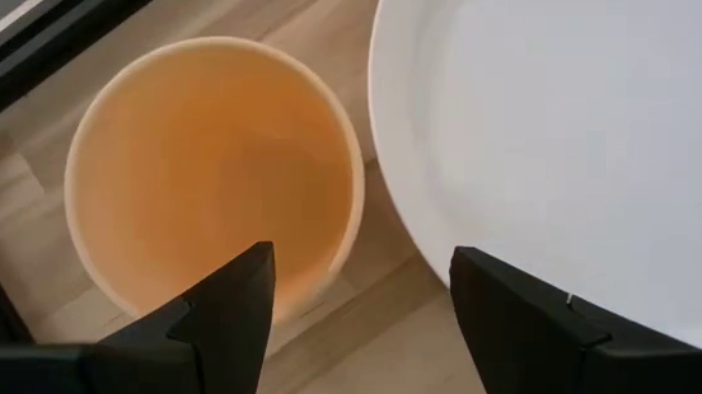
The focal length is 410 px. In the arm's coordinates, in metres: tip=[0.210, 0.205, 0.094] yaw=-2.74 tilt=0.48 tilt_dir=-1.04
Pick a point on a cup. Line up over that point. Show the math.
Cup: pixel (263, 186)
Going straight down, the gripper lands at: (359, 251)
Gap right in the picture ≈ -0.048 m
Gap up in the picture ≈ 0.033 m
Picture right, in the arm's axes = (cos(yaw), sin(yaw)) = (cos(-2.74), sin(-2.74)) = (-0.920, -0.391)
Picture up, in the arm's axes = (-sin(yaw), cos(yaw)) = (0.391, -0.920)
Move = gap right * picture right + gap up * picture up = -0.048 * (-0.920, -0.391) + 0.033 * (0.391, -0.920) = (0.057, -0.012) m
Goal = tip + move = (0.210, 0.205) + (0.057, -0.012) = (0.267, 0.193) m
Length of the move = sqrt(0.057^2 + (-0.012)^2) = 0.058 m
Lined up already (within 0.02 m)? 0.058 >= 0.02, so no
